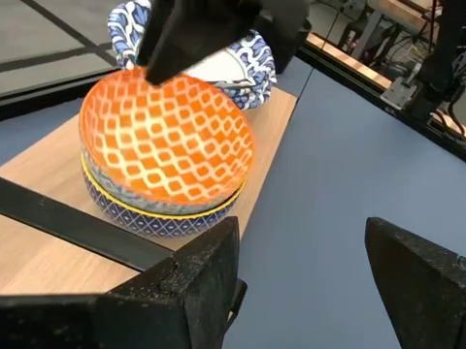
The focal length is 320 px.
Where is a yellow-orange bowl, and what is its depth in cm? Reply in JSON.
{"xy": [168, 137], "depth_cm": 22.1}
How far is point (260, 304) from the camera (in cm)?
27.0
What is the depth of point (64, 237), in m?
0.20
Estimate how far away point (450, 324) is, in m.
0.06
